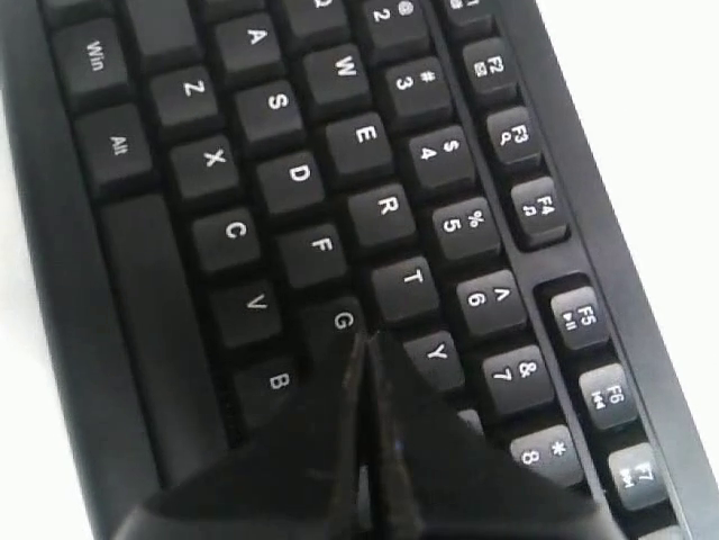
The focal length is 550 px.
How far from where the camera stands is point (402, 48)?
0.467 ft

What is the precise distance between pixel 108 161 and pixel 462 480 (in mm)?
115

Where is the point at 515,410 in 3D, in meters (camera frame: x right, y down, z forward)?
(0.037, 0.038, 0.130)

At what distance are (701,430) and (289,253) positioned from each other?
123 mm

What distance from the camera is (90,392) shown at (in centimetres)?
13.3

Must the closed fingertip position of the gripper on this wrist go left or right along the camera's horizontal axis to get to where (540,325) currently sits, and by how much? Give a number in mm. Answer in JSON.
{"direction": "right", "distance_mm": 43}

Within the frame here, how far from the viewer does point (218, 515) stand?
0.053m

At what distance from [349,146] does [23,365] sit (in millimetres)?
101

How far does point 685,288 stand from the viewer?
159 mm

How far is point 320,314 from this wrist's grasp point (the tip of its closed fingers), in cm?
2.4

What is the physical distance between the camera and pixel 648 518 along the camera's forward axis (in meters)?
0.128

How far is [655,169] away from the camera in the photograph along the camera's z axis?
0.163 m

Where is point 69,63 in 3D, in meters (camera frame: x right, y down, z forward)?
(-0.073, -0.046, 0.141)

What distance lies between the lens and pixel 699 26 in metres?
0.170

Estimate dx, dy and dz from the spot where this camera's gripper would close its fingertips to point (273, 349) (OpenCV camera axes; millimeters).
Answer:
(-22, -9, 12)

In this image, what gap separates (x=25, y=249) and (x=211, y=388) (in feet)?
0.216

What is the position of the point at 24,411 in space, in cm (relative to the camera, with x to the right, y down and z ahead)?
(-8.6, 4.2, 14.3)

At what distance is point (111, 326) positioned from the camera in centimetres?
13.4

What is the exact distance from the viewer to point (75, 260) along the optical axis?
136 millimetres

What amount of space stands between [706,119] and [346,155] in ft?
0.362

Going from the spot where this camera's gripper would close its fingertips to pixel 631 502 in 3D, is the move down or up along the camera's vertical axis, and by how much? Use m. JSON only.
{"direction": "down", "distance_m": 0.025}

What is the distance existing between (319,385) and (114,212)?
7.6cm
